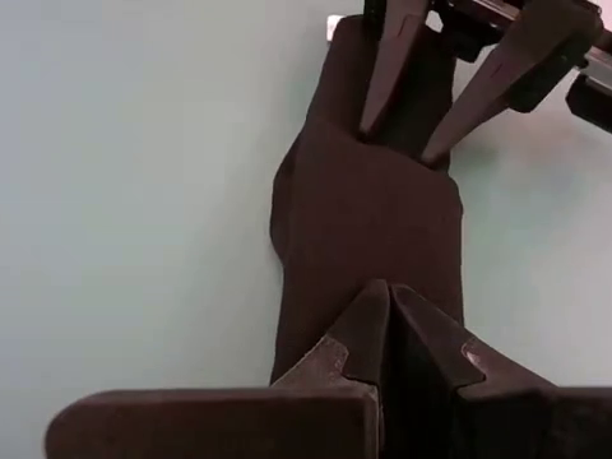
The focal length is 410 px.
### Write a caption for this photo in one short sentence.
Two robot grippers hold a dark brown cloth above a pale surface.

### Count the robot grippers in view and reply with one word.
Two

### Distance of the surface at (x=412, y=196) from the lens in inches? Number only.
5

### Can you tell if the surface at (x=411, y=131) is more than 10 inches away from the camera?
No.

### Compare the depth of the cloth near (x=372, y=230) and the surface at (x=370, y=84); which is closer to the camera?
cloth near (x=372, y=230)

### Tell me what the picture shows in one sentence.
A piece of dark fabric is stretched between a gripper at the bottom of the view and another gripper at the top, over a pale greenish surface.

